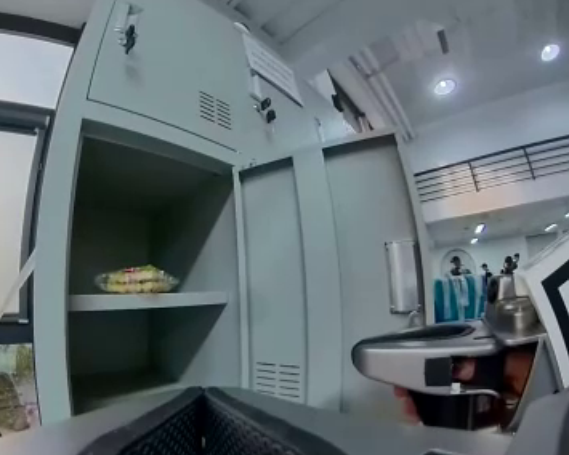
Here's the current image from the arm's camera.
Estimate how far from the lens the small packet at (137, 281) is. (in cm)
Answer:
27.4 centimeters
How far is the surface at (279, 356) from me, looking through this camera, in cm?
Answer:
32.2 centimeters
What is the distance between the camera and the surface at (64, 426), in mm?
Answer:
38 millimeters
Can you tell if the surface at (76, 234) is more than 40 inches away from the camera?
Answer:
no
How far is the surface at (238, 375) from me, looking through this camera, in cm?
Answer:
34.3 centimeters
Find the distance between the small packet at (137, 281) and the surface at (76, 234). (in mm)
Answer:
367 millimeters
